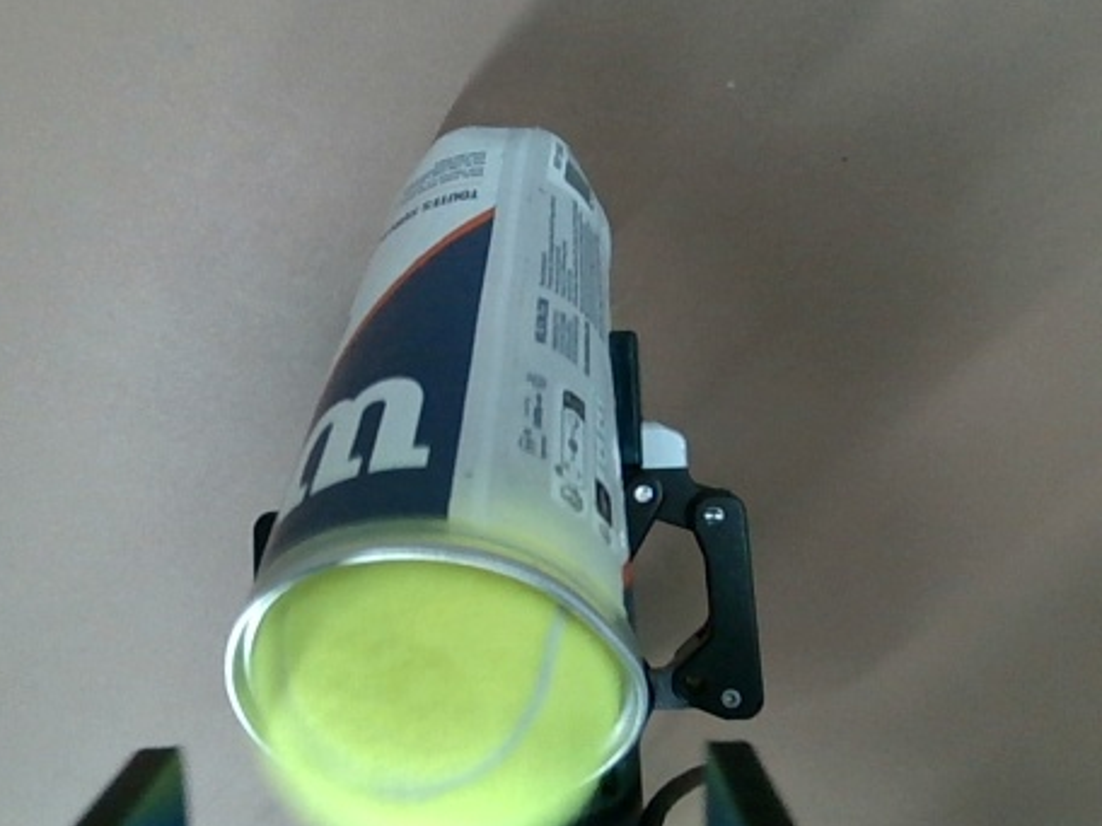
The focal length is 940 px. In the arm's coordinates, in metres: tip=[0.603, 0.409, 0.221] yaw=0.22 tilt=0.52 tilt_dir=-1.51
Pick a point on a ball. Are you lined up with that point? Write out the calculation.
Ball: at (436, 723)
Going straight down, the gripper lands at: (450, 740)
Error right in the image ≈ -0.002 m
Error up in the image ≈ 0.003 m
Image right, in the arm's axes = (cos(yaw), sin(yaw)) = (cos(0.22), sin(0.22)) = (0.976, 0.218)
Image up, in the arm's axes = (-sin(yaw), cos(yaw)) = (-0.218, 0.976)
Move = error right × image right + error up × image up = -0.002 × (0.976, 0.218) + 0.003 × (-0.218, 0.976) = (-0.003, 0.002) m
Target = tip + move = (0.603, 0.409) + (-0.003, 0.002) = (0.600, 0.411) m
Distance to move = √((-0.003)² + 0.002²) = 0.004 m
Lined up (within 0.02 m)? 0.004 < 0.02, so yes
